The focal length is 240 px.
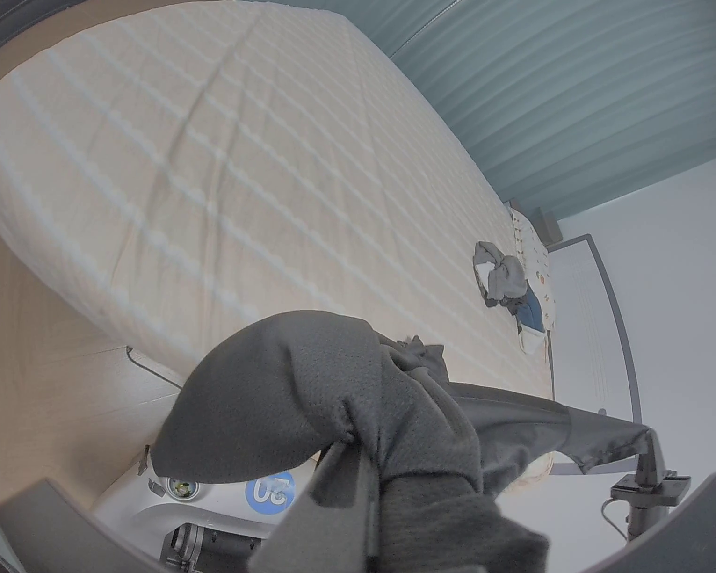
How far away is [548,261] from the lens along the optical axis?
4.572 feet

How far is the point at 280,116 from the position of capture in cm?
38.7

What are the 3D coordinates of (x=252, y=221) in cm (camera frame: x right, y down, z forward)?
(-14.3, -8.7, 30.9)

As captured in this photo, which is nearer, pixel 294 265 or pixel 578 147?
pixel 294 265

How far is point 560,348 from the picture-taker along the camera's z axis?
1037mm

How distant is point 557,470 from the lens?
27.67 inches

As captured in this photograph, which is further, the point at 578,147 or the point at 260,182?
the point at 578,147

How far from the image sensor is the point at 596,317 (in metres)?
0.948

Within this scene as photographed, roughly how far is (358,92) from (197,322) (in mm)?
720

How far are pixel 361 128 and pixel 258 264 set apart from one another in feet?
1.502

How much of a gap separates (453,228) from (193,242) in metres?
0.660

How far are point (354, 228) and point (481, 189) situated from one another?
3.292 feet

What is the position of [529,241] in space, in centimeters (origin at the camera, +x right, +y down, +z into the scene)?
(97.4, -26.1, 117.2)

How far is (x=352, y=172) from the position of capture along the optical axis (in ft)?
1.538

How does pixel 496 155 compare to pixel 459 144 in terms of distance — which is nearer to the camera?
pixel 459 144

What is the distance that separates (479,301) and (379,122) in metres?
0.602

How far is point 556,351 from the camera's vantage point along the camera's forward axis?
104.6 centimetres

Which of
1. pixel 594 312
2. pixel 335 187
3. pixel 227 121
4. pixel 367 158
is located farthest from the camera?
pixel 594 312

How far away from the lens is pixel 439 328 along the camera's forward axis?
1.651ft

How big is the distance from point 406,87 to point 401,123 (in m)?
0.416

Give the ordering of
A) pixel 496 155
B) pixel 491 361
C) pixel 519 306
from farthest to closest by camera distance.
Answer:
pixel 496 155, pixel 519 306, pixel 491 361

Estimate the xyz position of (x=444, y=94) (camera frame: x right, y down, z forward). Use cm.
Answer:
(51.3, -120.4, 120.5)

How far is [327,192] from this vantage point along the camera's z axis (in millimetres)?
409
